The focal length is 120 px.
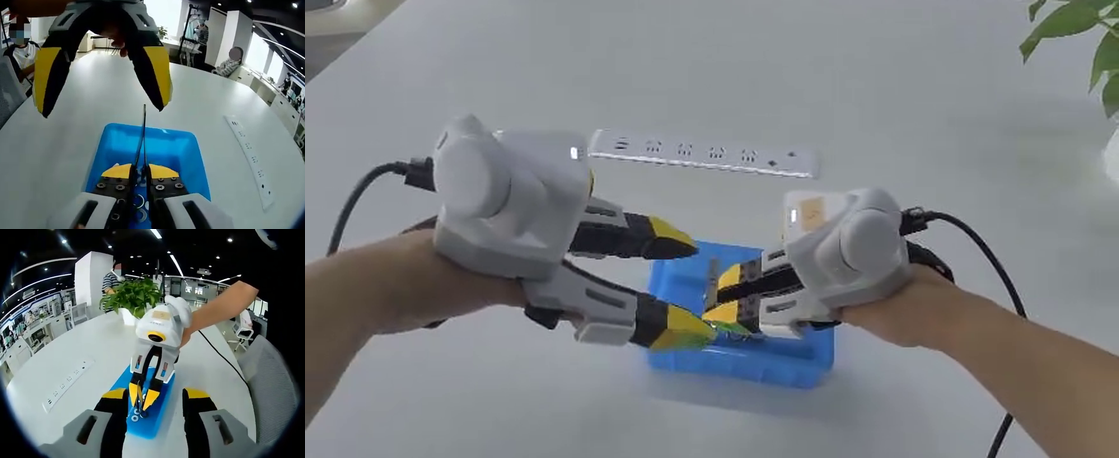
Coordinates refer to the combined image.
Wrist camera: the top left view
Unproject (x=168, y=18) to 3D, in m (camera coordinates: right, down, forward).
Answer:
(0.556, -2.871, 2.918)

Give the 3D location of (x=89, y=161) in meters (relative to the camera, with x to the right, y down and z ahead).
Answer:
(-0.090, 0.070, 0.155)

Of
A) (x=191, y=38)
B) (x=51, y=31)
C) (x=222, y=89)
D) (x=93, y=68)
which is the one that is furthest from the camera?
(x=191, y=38)

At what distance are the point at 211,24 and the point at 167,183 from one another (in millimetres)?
4499

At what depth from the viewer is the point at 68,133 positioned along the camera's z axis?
18.0 centimetres

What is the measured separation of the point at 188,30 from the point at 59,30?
187.7cm

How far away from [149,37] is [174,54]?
111.08 inches

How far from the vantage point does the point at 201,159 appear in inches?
5.26

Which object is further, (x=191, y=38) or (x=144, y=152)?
(x=191, y=38)

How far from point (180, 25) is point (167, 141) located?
408.5cm

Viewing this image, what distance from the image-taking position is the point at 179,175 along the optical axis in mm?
165

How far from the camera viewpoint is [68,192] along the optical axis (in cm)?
10.9

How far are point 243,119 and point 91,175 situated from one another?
0.443 metres

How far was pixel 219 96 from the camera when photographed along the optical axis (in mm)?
425

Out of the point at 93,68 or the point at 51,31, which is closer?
the point at 51,31

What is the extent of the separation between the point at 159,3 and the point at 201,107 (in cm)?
399.8

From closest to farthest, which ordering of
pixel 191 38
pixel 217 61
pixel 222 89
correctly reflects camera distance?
pixel 222 89
pixel 191 38
pixel 217 61

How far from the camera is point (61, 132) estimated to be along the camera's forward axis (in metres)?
0.177

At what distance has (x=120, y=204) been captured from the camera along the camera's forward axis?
53mm

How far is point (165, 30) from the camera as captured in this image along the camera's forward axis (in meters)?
2.548

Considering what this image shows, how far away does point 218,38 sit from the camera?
3.152 meters

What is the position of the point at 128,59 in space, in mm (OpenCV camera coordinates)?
(-119, -280, 578)

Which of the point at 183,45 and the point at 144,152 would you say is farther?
the point at 183,45
